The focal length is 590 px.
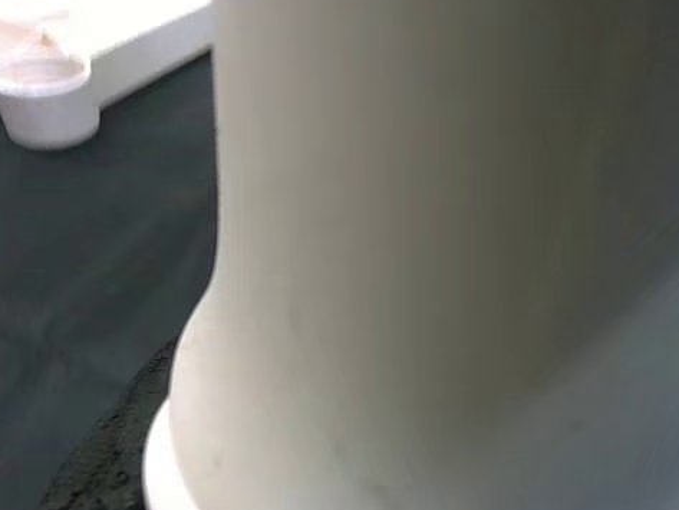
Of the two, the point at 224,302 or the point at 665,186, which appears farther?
the point at 224,302

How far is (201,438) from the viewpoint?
6.5cm

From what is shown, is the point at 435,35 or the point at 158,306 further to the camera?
the point at 158,306

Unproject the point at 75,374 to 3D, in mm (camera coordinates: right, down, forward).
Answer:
(-108, 49, 239)

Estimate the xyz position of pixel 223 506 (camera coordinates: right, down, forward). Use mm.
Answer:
(-12, 27, 61)

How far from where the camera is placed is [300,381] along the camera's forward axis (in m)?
0.06

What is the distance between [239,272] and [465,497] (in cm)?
3.3

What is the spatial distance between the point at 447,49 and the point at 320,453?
3.9cm

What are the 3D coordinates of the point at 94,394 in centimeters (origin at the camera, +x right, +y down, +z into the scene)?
(-9.7, 5.5, 23.2)

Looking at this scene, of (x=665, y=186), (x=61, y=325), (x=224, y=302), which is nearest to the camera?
(x=665, y=186)

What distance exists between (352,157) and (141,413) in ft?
0.14

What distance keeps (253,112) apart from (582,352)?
3.9cm

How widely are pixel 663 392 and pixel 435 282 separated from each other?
0.02 meters

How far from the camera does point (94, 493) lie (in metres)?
0.06

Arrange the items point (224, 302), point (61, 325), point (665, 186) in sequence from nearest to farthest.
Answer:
point (665, 186) → point (224, 302) → point (61, 325)

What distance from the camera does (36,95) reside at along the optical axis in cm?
35.6

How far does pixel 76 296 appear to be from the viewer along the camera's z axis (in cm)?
27.2

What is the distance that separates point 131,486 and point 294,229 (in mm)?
36

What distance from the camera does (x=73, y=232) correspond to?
12.10 inches

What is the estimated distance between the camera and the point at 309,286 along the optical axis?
56 mm

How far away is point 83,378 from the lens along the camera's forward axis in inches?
9.34

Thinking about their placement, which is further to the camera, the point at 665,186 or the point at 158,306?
the point at 158,306

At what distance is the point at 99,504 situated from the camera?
0.208ft
